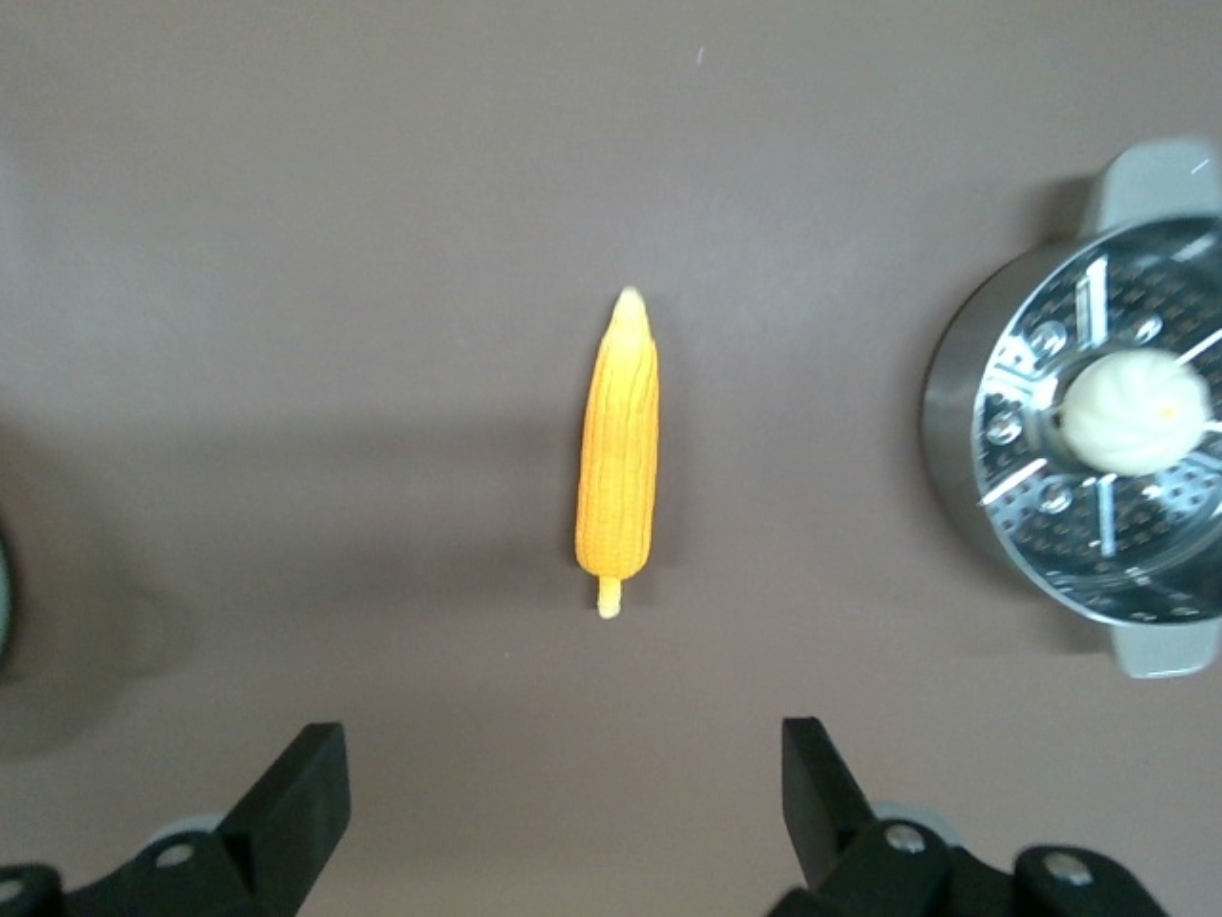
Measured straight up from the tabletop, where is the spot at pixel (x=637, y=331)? Its height is 3.7 centimeters.
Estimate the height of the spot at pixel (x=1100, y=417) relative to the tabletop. Its height is 3.6 centimeters.
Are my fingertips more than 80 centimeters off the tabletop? no
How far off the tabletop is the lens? The camera is at 48.6 centimeters.
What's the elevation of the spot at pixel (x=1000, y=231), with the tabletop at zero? It's 0.0 centimeters up.
